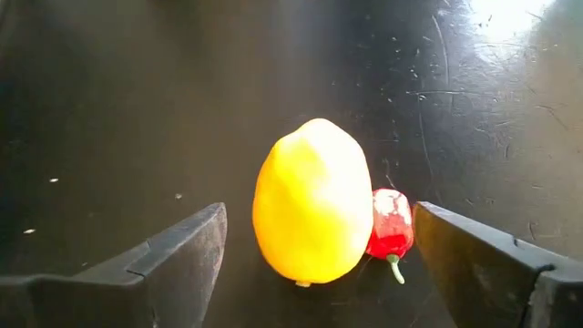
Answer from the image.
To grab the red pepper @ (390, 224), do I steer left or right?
Right.
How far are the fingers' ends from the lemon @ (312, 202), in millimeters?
15 mm.
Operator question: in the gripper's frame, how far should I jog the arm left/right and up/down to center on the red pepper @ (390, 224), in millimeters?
Right by 36 mm, down by 25 mm.
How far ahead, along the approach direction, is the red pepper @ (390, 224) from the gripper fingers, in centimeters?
3 cm.
